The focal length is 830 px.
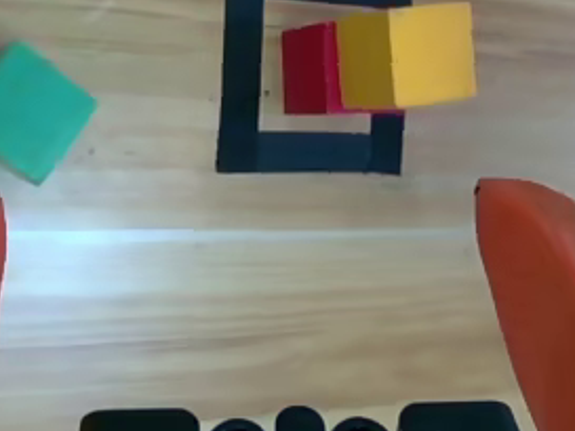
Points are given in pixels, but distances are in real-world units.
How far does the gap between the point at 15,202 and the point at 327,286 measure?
15.9cm

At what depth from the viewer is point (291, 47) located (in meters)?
0.386

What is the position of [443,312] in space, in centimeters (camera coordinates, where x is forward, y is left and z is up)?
(45.3, -8.1, -5.1)

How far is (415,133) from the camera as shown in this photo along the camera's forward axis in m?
0.433

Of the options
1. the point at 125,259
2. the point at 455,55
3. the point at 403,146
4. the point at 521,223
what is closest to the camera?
the point at 521,223

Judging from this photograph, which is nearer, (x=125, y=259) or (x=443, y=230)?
(x=125, y=259)

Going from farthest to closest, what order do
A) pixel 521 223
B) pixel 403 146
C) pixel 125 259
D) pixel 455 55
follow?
1. pixel 403 146
2. pixel 125 259
3. pixel 455 55
4. pixel 521 223

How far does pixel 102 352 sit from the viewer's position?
1.206 ft

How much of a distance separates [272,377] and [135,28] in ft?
0.589

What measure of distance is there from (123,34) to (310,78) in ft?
0.281

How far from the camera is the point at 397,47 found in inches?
12.82

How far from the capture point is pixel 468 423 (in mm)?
83

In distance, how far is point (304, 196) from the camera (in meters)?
0.407

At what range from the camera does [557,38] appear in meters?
0.469

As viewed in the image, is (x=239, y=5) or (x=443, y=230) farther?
(x=443, y=230)

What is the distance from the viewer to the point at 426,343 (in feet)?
1.476

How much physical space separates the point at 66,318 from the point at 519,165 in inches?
10.12

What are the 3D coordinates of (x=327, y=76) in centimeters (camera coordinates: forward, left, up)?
(36.0, -1.7, 6.0)

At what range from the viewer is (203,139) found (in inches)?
14.92

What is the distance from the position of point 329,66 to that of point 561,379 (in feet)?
0.849

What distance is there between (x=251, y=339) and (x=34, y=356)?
0.341 ft

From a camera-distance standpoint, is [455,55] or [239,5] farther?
[239,5]

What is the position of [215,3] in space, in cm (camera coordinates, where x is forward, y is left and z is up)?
(37.4, 3.3, 9.8)
